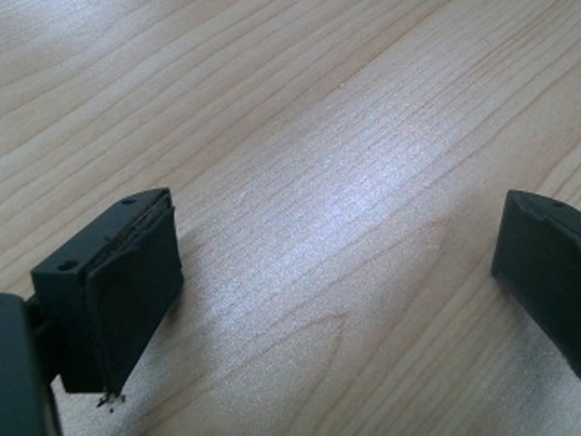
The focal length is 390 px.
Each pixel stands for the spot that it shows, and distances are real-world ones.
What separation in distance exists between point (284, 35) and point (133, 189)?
7.4cm

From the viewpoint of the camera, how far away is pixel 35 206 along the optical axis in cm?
11.1

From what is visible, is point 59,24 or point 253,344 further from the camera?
point 59,24

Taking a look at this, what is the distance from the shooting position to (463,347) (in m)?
0.093

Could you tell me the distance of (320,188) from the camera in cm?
11.2

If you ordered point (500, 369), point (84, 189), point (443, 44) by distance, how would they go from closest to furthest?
point (500, 369), point (84, 189), point (443, 44)

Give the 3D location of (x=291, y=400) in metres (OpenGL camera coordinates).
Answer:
(0.000, -0.042, -0.089)

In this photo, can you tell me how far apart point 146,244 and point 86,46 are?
9.7cm

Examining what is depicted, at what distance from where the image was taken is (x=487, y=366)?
0.091 metres

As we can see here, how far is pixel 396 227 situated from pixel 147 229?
0.209ft

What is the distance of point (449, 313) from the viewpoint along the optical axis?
0.097 meters

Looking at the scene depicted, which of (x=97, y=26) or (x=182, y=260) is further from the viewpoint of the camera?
(x=97, y=26)

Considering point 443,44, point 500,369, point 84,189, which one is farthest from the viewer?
point 443,44

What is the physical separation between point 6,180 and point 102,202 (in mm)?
29

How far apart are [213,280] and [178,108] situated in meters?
0.057

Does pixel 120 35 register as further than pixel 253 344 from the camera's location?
Yes

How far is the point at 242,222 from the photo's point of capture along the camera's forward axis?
0.355 ft

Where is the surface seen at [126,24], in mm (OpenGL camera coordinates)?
(-58, 68, -141)

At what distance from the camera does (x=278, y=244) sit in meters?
0.105

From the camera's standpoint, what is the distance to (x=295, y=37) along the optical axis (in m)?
0.137

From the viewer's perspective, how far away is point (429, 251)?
103 mm

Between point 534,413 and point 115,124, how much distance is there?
0.448 ft

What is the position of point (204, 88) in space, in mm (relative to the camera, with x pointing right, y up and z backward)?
(-28, 42, -128)
